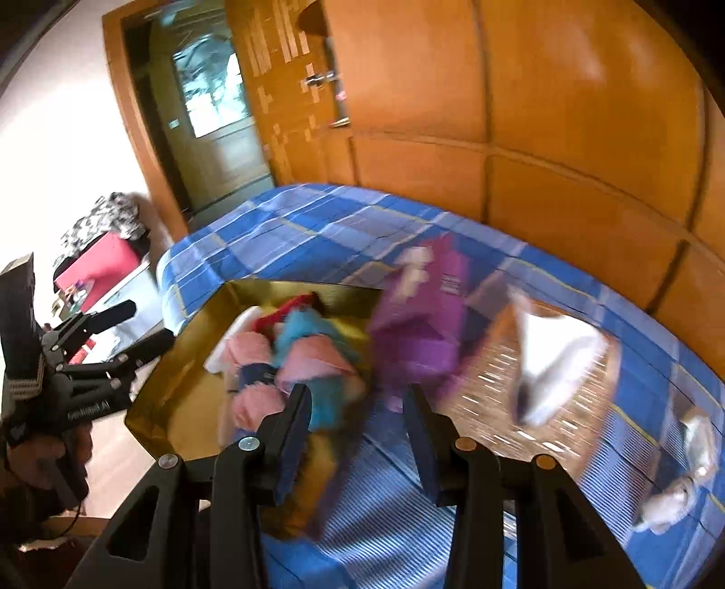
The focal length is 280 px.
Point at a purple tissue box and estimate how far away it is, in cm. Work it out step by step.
Location: (413, 332)
Opposite edges: (372, 316), (462, 327)
Size in the image = sqrt((462 - 372)^2 + (327 - 316)^2) = 91 px
Actual size ≈ 6.5 cm
Depth = focal length * actual size / size in the image = 280 * 6.5 / 91 = 20.0 cm
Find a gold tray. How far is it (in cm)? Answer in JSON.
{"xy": [175, 412], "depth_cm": 31.3}
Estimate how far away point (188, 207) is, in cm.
285.5
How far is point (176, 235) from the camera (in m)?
1.519
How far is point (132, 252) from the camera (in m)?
1.072
